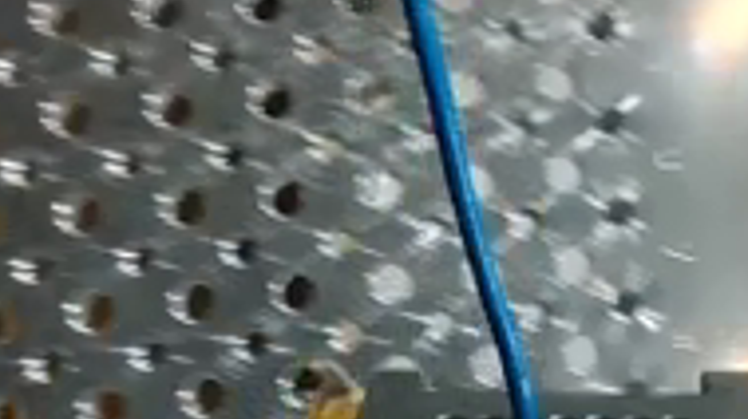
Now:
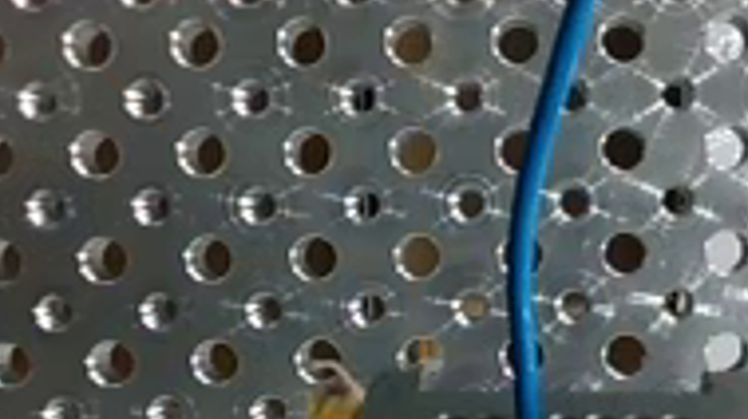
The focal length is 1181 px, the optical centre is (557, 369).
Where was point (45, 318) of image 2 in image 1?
out of view
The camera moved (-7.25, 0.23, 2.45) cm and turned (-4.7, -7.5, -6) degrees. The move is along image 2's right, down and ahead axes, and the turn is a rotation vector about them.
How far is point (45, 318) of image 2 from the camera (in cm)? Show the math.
Same point in image 1: out of view, so can't triangulate
Depth ≈ 23.2 cm
